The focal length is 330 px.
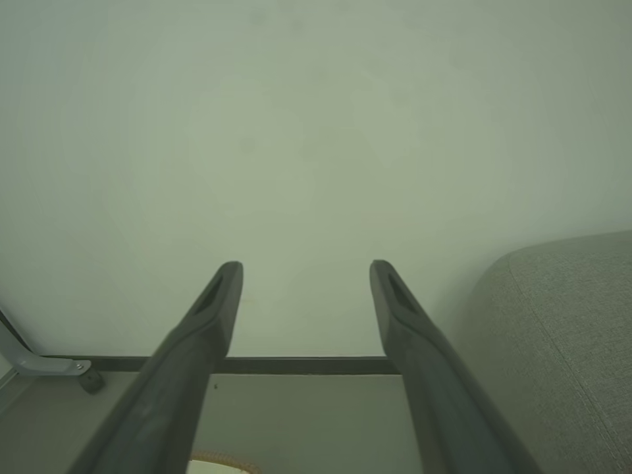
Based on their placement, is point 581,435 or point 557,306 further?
point 557,306

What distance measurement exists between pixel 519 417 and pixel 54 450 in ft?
2.761

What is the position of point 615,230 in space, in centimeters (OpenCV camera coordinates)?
(41.4, -1.0, 43.7)

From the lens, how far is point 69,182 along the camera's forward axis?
1.859 feet

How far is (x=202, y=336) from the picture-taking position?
85 millimetres

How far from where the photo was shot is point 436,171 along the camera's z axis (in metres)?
0.452

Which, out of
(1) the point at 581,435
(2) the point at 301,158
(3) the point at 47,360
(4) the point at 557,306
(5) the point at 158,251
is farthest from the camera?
(3) the point at 47,360

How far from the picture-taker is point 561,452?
22.3cm

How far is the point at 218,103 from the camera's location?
0.463 m

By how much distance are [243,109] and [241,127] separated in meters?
0.024

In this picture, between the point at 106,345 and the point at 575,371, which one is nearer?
the point at 575,371

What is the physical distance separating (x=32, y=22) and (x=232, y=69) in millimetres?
290

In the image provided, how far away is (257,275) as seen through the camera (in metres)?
0.590

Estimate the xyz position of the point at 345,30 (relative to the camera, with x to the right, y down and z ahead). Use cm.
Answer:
(3.5, -24.1, 39.7)

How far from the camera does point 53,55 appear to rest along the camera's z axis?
0.470 meters

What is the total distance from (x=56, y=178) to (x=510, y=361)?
0.728 meters

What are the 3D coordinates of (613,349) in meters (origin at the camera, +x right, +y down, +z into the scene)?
(0.236, 0.089, 0.243)

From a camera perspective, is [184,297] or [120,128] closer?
[120,128]

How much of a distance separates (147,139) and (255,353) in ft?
1.490

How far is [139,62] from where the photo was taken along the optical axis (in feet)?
1.495

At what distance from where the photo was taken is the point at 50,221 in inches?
24.13

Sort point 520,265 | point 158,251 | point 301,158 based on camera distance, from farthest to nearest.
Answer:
point 158,251 > point 301,158 > point 520,265

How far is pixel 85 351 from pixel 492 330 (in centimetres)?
89.0
